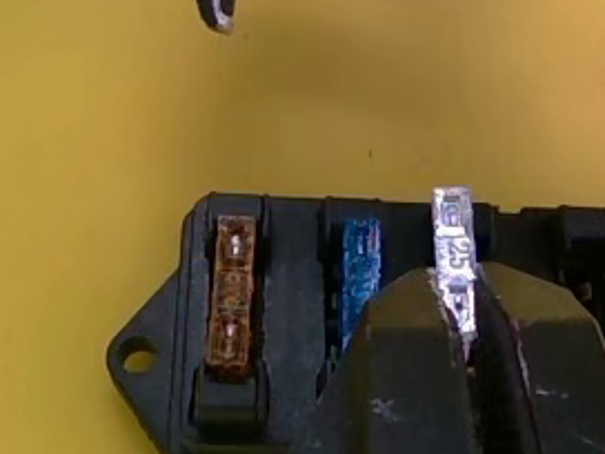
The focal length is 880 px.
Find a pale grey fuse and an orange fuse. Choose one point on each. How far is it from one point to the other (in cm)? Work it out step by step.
Pale grey fuse: at (448, 239), depth ≈ 10.5 cm
Orange fuse: at (232, 314), depth ≈ 11.4 cm
Gap in the image plane ≈ 2.9 cm
Depth gap = 11.4 - 10.5 = 0.9 cm
Total distance = √(gap in the image plane² + depth gap²) = √(2.9² + 0.9²) = 3.0 cm
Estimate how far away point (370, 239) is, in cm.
12.3
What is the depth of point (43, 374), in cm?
12.7
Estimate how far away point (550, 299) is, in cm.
8.6
